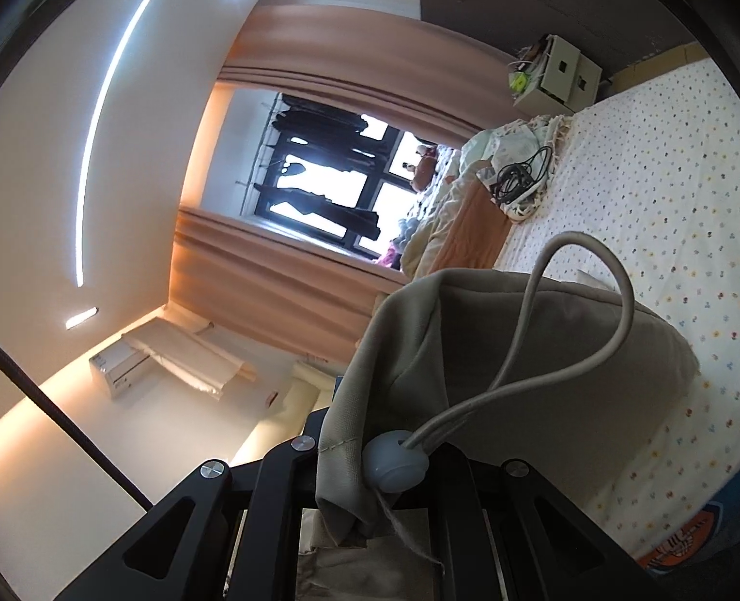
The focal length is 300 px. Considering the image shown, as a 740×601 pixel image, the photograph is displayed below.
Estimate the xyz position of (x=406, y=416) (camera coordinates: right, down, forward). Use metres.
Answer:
(0.010, 0.033, 0.082)

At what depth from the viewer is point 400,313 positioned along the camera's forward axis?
88 millimetres

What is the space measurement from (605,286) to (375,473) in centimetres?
32.3

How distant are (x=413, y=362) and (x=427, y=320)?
1.3 cm

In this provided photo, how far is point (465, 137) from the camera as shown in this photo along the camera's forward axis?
137.7 centimetres

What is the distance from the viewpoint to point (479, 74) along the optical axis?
1282 millimetres

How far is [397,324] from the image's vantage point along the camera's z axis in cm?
8.8

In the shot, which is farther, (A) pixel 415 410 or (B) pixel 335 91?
(B) pixel 335 91

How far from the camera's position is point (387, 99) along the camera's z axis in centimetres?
139.1

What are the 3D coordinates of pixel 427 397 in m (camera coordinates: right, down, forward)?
(0.016, 0.027, 0.082)

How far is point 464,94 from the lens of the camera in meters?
1.32

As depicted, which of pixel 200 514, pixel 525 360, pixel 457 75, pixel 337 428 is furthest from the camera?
pixel 457 75

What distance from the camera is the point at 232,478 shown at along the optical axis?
6.6 centimetres

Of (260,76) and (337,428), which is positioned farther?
(260,76)

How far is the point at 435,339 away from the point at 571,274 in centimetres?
36.4

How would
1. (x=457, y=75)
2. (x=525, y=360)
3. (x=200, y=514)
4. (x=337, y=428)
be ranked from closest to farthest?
(x=200, y=514) < (x=337, y=428) < (x=525, y=360) < (x=457, y=75)

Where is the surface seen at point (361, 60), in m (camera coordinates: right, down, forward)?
(-0.039, -1.379, 1.343)

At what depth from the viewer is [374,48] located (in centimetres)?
132.0

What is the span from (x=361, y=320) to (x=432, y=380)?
1654 mm

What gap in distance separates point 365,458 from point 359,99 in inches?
68.61

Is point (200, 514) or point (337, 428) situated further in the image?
point (337, 428)

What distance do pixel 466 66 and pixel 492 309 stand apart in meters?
1.86

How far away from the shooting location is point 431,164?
1534 mm
